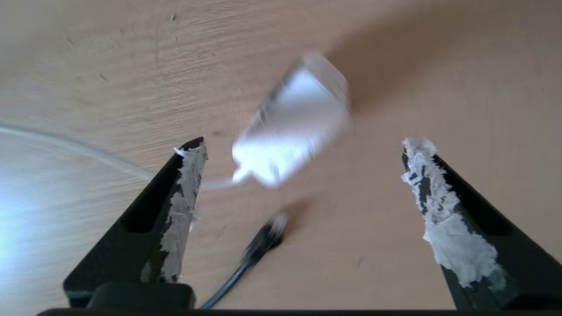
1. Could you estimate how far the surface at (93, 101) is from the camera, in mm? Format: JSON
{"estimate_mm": 185}
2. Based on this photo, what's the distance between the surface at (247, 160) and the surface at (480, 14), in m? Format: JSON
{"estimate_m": 0.167}
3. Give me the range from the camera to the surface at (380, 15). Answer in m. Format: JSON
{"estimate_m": 0.172}
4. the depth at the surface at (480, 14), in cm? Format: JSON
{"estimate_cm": 17.2}
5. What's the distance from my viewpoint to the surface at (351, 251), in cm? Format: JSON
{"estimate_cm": 21.7}
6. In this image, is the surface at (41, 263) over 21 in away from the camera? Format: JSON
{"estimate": false}
